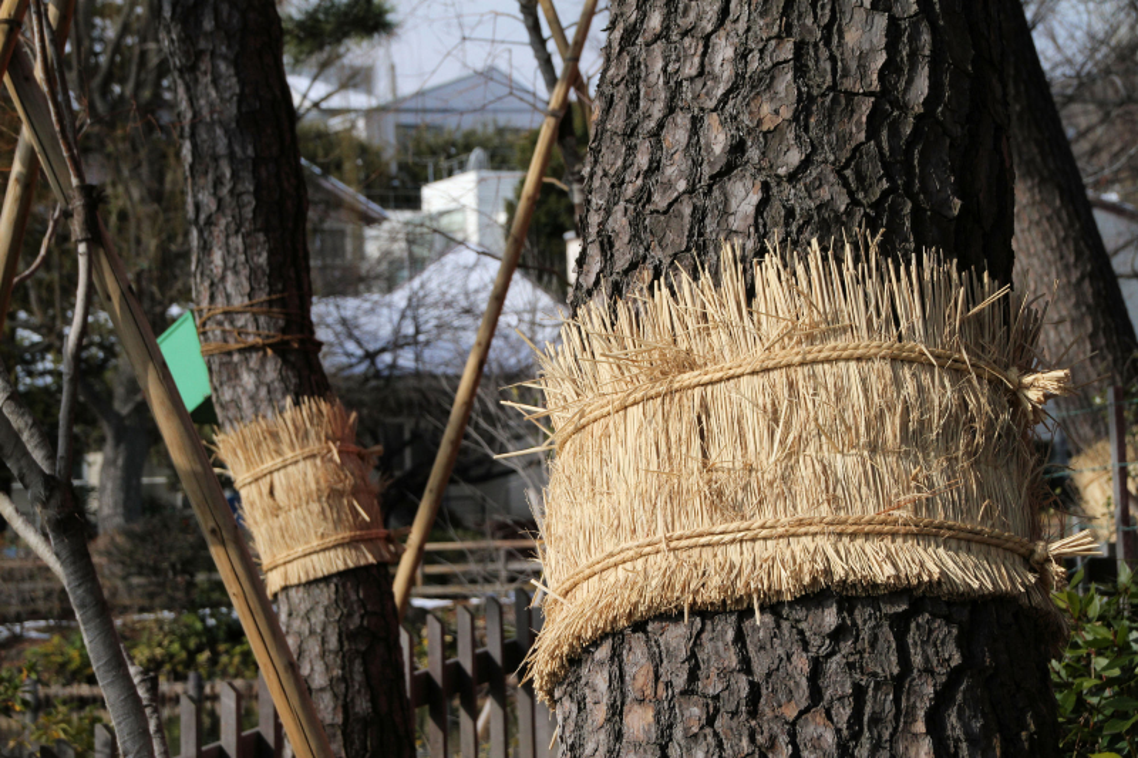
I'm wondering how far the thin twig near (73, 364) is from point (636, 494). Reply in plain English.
Around 1.14 meters.
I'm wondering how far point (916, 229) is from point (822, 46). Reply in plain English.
Around 0.36 meters.
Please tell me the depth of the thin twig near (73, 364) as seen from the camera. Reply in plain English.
That's 2.76 meters.
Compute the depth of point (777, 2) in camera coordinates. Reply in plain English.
The depth is 2.48 meters.
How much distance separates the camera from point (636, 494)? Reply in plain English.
Somewhere near 2.42 meters.
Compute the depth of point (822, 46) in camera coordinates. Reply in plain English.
Its depth is about 2.46 meters.
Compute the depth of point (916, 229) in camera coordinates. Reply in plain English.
About 2.45 meters from the camera.
